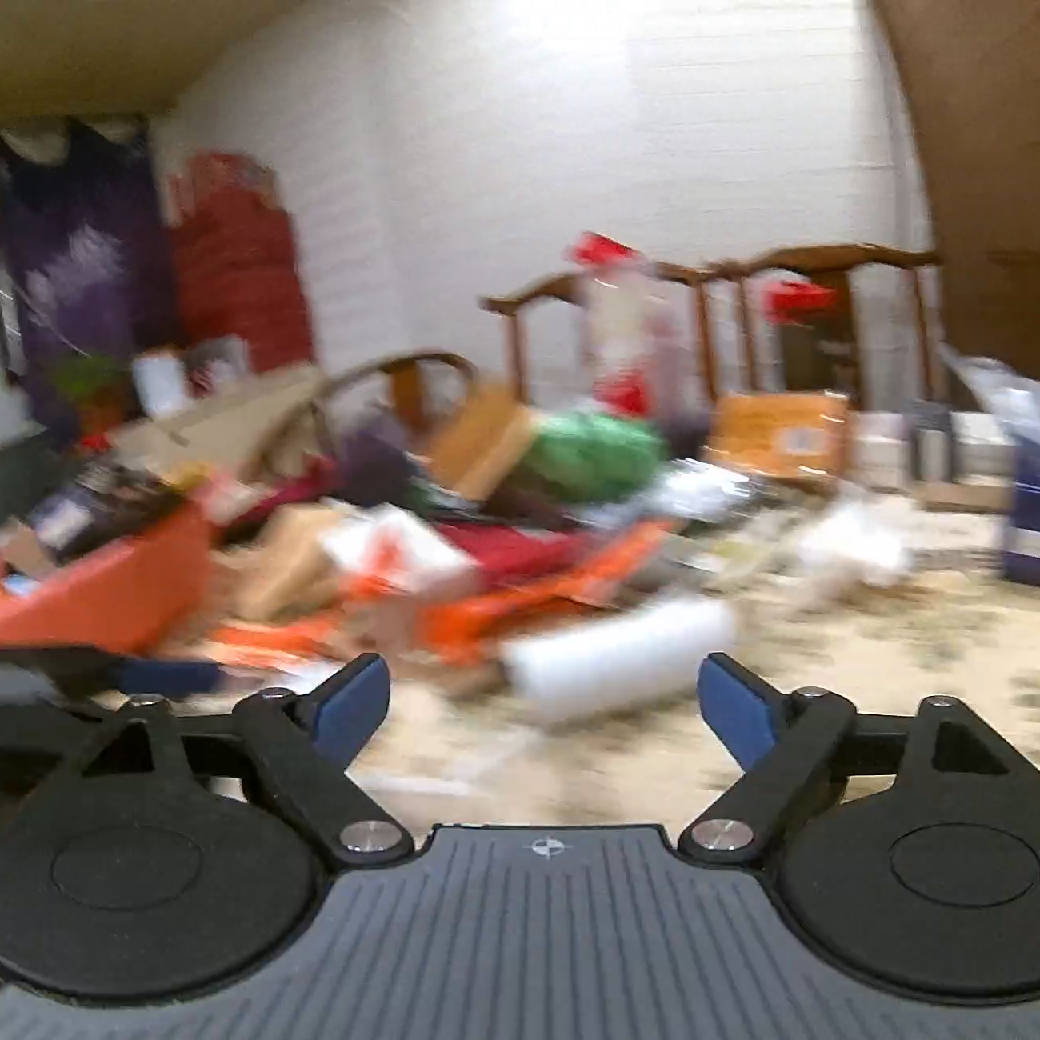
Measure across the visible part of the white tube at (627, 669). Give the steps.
Physical size ≈ 4.4 cm
Opposite edges: (611, 614), (639, 708)
Size in the image = √((639 - 611)² + (708 - 614)²) = 98 px
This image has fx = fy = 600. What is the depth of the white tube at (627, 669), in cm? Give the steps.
Distance = focal length × physical size / size in the image = 600 × 4.4 / 98 = 26.9 cm
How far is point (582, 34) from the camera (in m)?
1.092
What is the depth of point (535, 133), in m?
1.250
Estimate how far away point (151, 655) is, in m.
0.404
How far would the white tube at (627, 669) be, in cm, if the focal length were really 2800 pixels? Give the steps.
Distance = focal length × physical size / size in the image = 2800 × 4.4 / 98 = 125.7 cm
